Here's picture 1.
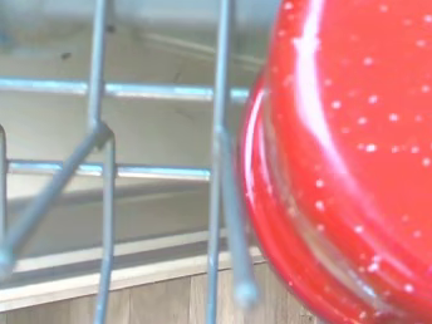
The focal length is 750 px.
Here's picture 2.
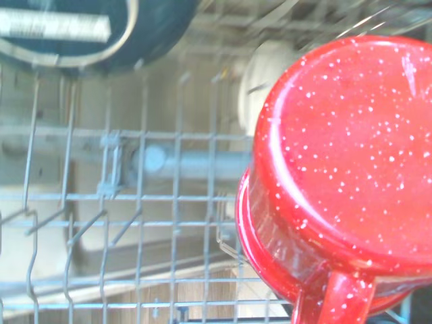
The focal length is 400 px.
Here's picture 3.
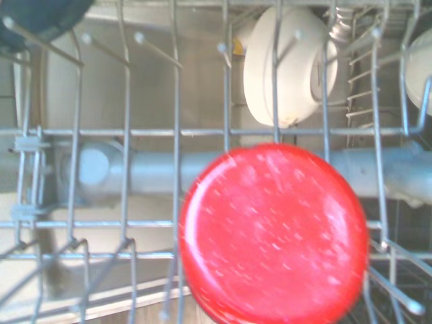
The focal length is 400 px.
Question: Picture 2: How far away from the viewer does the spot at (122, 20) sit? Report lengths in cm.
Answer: 29.0 centimeters

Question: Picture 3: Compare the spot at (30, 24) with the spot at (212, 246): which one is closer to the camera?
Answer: the spot at (212, 246)

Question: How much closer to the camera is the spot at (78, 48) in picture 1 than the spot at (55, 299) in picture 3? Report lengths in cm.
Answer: 26.3 centimeters

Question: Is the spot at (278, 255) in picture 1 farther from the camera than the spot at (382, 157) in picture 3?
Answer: no

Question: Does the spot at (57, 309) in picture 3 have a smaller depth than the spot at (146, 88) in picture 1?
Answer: no

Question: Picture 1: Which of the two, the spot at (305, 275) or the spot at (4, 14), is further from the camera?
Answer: the spot at (4, 14)

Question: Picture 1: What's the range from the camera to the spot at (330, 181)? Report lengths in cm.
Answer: 10.4 centimeters

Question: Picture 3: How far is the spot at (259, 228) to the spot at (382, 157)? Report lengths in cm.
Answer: 13.6 centimeters

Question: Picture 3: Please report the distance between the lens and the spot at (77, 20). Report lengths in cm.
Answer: 23.5 centimeters

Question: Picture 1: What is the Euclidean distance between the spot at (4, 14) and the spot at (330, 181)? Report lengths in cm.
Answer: 12.9 centimeters

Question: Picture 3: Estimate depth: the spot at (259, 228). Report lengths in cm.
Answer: 16.4 centimeters

